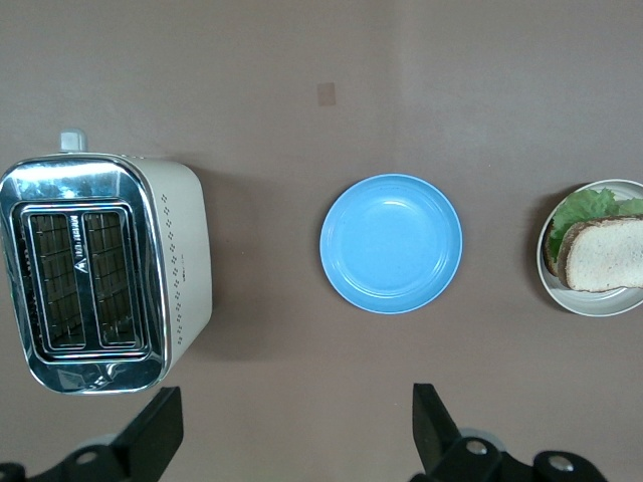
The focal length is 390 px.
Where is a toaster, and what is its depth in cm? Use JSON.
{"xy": [105, 241], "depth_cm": 40.2}
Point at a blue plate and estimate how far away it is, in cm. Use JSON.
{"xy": [392, 231], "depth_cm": 55.3}
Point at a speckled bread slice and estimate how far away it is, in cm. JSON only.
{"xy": [601, 250], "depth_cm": 51.4}
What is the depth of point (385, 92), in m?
0.53
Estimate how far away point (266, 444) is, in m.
0.62
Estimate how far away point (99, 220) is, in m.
0.39
